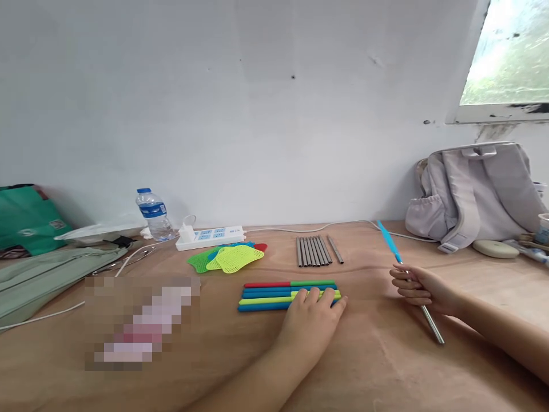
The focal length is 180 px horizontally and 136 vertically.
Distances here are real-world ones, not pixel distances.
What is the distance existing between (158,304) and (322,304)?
279 millimetres

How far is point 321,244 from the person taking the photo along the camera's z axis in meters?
0.53

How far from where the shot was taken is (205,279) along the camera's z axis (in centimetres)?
42.5

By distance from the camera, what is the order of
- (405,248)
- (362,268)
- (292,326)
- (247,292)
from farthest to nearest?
(405,248)
(362,268)
(247,292)
(292,326)

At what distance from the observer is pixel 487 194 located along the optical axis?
1.561 ft

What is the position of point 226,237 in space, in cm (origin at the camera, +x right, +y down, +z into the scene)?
(-14.8, 13.3, 58.7)

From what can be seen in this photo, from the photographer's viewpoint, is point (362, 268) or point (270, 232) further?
point (270, 232)

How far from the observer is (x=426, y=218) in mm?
482

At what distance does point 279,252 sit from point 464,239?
0.47 meters

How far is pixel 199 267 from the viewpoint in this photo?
46.5cm

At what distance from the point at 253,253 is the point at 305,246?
152 millimetres

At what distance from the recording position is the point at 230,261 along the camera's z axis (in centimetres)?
45.3

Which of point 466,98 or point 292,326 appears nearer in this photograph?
point 292,326

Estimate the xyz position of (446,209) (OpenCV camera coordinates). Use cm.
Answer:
(47.8, 1.2, 46.5)

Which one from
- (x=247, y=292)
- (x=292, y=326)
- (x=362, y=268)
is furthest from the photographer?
(x=362, y=268)

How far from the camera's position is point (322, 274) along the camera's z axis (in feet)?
1.30

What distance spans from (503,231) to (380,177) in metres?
0.38

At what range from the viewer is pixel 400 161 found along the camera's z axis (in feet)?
1.91

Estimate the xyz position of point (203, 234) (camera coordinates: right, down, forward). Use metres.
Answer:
(-0.225, 0.120, 0.612)

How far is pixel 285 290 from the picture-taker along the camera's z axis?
0.35 metres

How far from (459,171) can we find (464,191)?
8.7cm

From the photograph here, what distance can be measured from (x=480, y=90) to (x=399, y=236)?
0.67 metres

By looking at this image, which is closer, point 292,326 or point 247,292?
point 292,326
